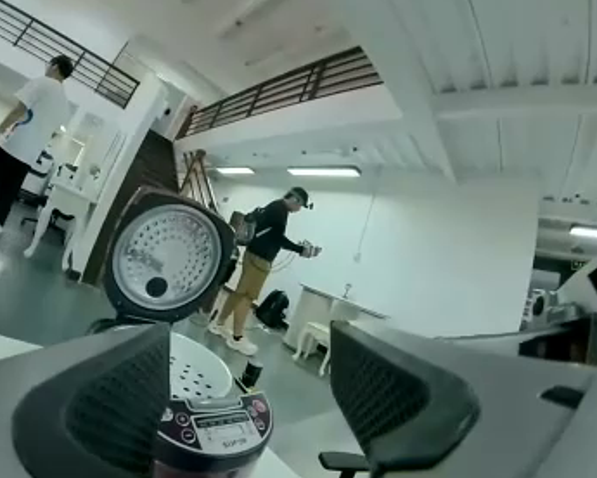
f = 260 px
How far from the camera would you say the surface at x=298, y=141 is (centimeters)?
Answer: Approx. 329.3 cm.
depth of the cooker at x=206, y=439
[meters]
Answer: Approx. 0.247 m.
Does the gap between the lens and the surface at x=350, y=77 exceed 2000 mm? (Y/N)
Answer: Y.
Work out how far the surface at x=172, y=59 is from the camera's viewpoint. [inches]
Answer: Approx. 184.9 in.
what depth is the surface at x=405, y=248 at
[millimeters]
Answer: Approx. 3064 mm.
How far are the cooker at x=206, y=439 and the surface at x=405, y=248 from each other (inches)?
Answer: Approx. 123.2 in.
